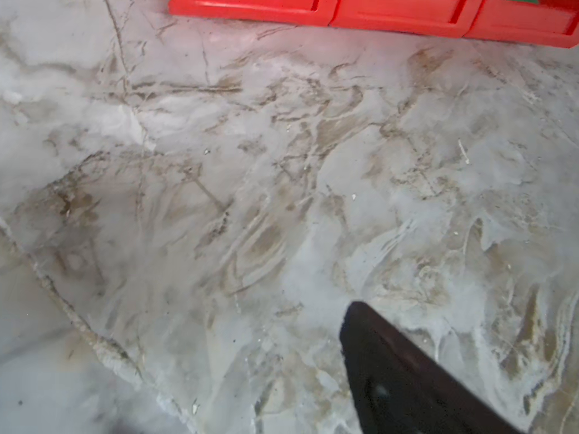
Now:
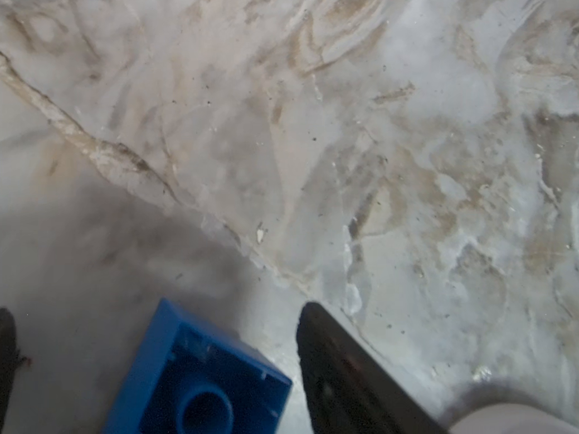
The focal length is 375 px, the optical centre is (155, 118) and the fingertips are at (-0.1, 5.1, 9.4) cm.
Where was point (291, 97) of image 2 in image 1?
[220, 310]
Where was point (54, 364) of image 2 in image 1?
out of view
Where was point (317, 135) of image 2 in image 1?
[236, 338]
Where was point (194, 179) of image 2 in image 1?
[155, 366]
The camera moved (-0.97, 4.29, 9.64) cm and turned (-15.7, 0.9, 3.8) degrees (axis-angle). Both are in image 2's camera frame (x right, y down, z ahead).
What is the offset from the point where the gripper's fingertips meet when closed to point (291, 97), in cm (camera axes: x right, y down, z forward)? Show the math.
In image 1: (220, 310)
Lens distortion: small, but non-square pixels can throw off triangulation
Depth by eye ≈ 12.7 cm
Right of the camera = (x − centre x) × depth / focal length = (291 − 155) × 12.7 / 375 = 4.6 cm
Down from the camera = (y − centre y) × depth / focal length = (97 − 118) × 12.7 / 375 = -0.7 cm
Offset = (right, down, depth) − fingertips = (4.6, -0.7, 12.7) − (-0.1, 5.1, 9.4) = (4.7, -5.8, 3.3) cm
If I closed now, would that point be between the fingertips? no
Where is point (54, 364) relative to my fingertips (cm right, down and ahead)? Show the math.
In image 1: out of view, so can't triangulate
Depth by eye ≈ 9.9 cm
Right of the camera ≈ -2.7 cm
Down from the camera ≈ 6.1 cm
Offset = (right, down, depth) − fingertips = (-2.7, 6.1, 9.9) − (-0.1, 5.1, 9.4) = (-2.6, 1.0, 0.5) cm
If I closed now, would that point be between the fingertips? maybe
